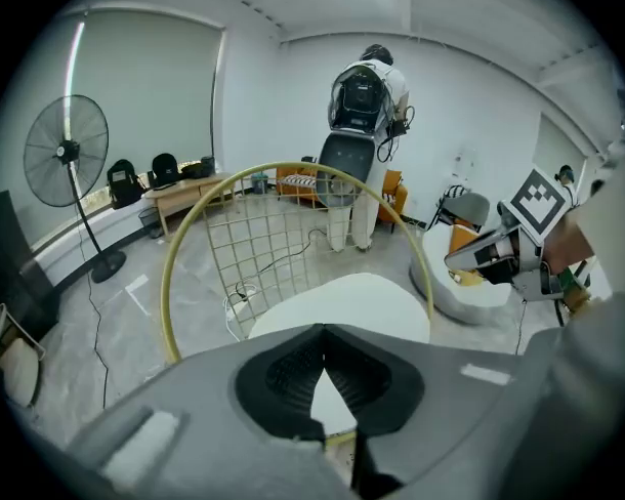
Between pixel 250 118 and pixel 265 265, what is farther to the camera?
pixel 250 118

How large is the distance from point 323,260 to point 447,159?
2.071 meters

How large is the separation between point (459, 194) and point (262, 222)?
199.8cm

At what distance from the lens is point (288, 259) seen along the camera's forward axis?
3.882ft

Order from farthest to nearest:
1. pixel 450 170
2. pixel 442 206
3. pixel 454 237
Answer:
pixel 450 170 → pixel 442 206 → pixel 454 237

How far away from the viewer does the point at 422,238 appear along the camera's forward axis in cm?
104.5

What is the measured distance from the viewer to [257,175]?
2.264m

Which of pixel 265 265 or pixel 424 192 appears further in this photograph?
pixel 424 192

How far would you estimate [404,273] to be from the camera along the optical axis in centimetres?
117.6

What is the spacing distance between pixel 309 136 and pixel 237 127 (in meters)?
1.066

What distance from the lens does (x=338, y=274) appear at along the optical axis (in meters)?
1.106

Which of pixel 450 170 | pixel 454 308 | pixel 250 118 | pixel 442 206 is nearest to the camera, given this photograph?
pixel 454 308

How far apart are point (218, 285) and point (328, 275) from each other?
747 mm

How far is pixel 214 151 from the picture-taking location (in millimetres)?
1746

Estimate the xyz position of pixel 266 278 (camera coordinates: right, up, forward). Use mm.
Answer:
(-309, -190, 1016)

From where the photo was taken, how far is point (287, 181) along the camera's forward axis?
1.933 meters

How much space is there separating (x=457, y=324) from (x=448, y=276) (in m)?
0.355

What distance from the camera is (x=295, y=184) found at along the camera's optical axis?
6.321ft

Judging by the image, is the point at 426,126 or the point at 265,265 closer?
the point at 265,265

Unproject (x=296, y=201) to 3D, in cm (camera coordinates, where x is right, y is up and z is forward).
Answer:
(-24.0, 72.8, 224.8)

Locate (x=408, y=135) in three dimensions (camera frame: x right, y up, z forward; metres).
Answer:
(1.215, 1.485, 1.517)

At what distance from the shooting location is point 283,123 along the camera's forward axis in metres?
2.090

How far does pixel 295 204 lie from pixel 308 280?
4.639ft
